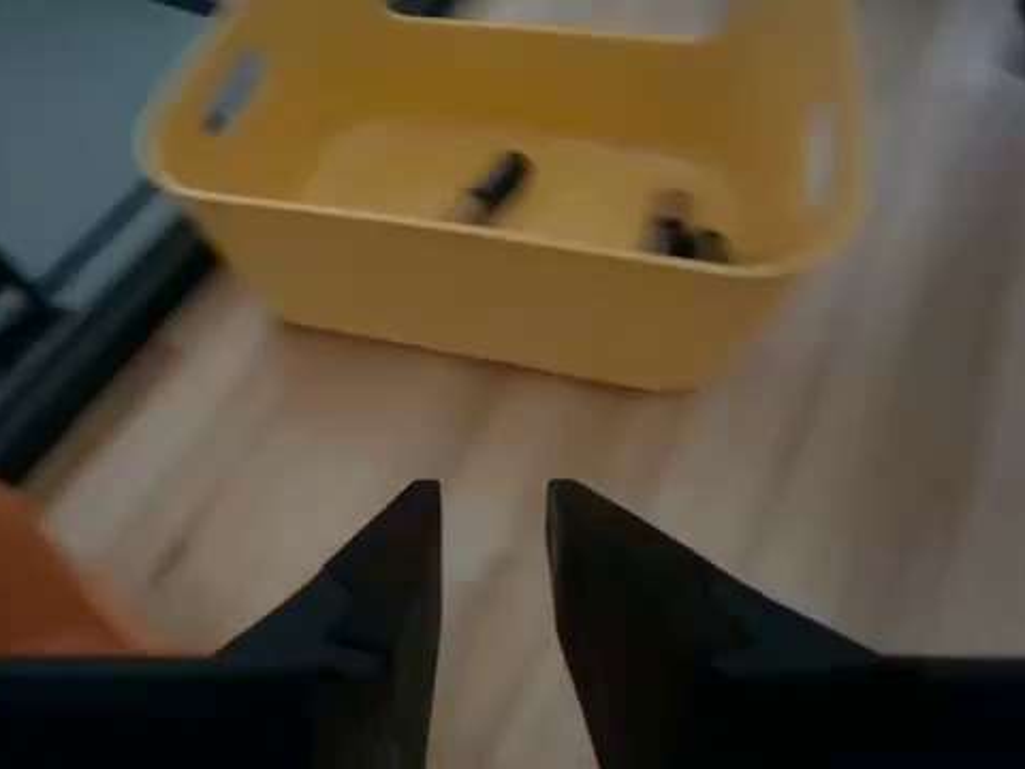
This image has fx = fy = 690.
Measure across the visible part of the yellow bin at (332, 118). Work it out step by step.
Real span ~ 18.4 cm
Edge pixels: (178, 195), (863, 195)
Apparent span = 863 - 178 = 685 px
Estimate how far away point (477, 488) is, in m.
0.225
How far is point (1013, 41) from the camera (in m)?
0.313
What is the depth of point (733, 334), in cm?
19.8
